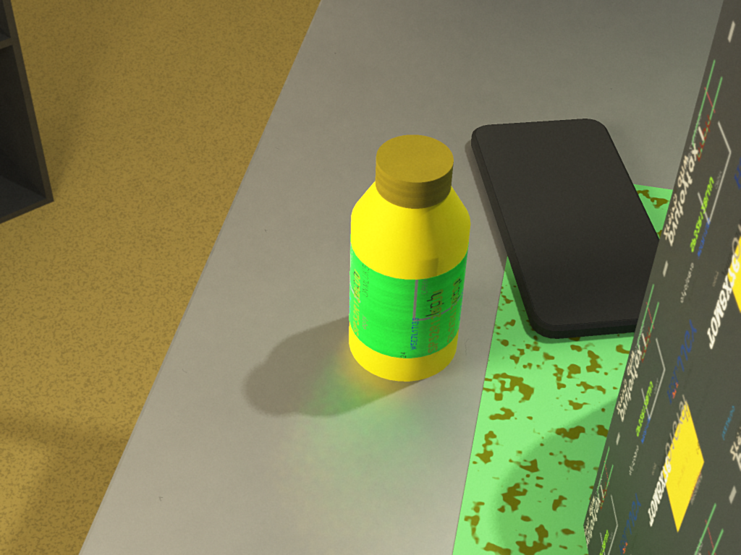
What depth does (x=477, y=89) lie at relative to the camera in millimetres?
659

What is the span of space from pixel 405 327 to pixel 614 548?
0.13 meters

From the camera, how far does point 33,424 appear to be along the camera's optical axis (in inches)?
63.23

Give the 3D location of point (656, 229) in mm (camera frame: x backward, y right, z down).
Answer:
(-574, 143, -24)

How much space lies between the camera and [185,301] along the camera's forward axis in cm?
178.7

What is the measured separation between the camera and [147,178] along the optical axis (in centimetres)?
200.2

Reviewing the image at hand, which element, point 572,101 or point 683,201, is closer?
point 683,201

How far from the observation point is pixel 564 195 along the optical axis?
0.58 m

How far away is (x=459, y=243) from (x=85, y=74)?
6.253 feet

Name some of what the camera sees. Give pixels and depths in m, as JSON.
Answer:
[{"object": "bottle", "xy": [408, 262], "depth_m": 0.449}]

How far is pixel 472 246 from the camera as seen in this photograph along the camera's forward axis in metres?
0.56

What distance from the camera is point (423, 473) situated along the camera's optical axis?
1.519 ft

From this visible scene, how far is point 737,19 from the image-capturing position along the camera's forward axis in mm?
277

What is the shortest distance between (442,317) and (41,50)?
6.520 feet

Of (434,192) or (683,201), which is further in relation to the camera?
(434,192)

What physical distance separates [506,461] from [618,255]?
13.2cm

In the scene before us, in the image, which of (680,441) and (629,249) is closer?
(680,441)

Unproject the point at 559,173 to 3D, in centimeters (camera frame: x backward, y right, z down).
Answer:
(-59.1, 9.7, -5.4)
